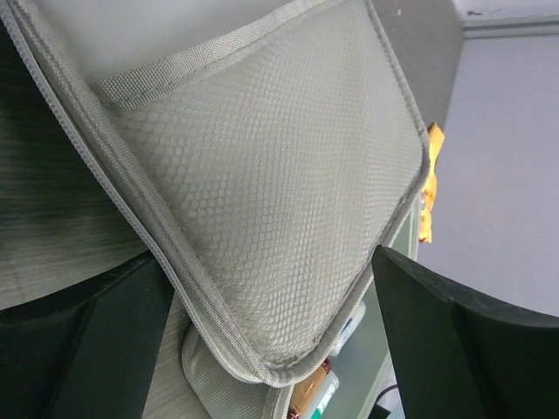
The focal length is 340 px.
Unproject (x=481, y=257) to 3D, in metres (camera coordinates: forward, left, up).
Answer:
(0.756, -0.451, -0.104)

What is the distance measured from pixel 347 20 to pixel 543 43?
0.674 metres

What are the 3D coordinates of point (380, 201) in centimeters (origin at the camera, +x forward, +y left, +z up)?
(23.8, -7.0, 0.7)

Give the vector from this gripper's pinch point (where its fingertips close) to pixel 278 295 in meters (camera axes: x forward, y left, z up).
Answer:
(0.015, -0.002, -0.024)

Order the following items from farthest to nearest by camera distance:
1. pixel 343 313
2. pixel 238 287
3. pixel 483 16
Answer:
pixel 483 16 → pixel 343 313 → pixel 238 287

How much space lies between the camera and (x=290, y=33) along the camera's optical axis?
18.6cm

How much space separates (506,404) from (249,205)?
0.374 feet

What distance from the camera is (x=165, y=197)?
0.421 ft

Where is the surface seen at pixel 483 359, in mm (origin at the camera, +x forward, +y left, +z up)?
(69, -42, -30)

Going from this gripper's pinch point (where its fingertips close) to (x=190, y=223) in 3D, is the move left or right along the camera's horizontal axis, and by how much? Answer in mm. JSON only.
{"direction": "left", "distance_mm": 33}

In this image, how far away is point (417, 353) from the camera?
10.2 cm

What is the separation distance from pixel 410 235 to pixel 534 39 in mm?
604

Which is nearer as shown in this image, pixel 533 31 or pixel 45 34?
pixel 45 34

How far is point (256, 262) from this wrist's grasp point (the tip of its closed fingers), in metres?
0.012

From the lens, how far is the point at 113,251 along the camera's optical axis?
0.588ft

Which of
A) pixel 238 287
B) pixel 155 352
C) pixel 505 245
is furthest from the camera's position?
pixel 505 245

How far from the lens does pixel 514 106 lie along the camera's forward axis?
0.699m

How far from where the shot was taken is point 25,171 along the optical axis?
139 millimetres

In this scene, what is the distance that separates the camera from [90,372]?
0.079 metres

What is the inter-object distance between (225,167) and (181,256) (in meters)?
0.044

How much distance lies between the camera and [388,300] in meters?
0.128

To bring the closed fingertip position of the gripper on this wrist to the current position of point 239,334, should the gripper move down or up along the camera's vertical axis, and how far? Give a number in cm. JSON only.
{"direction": "down", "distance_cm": 3.5}

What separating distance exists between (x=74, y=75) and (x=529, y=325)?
139 millimetres

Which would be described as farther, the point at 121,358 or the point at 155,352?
the point at 155,352

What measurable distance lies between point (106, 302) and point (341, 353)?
0.415 meters

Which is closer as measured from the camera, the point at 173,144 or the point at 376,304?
the point at 173,144

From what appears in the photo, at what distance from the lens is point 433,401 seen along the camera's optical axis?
9.1 centimetres
